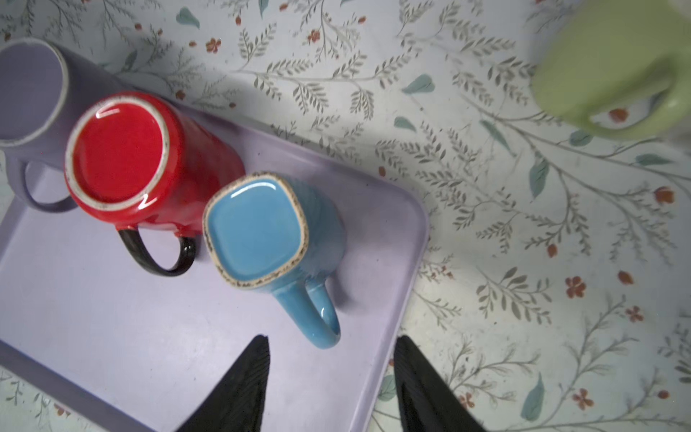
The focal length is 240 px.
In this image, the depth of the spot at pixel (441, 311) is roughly 20.4 cm.
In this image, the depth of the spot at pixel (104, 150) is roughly 15.3 cm.
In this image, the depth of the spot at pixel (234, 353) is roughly 21.1 cm.
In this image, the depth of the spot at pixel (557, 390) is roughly 19.0 cm.
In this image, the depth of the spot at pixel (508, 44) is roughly 23.0 cm.
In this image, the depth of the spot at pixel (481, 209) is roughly 21.3 cm.
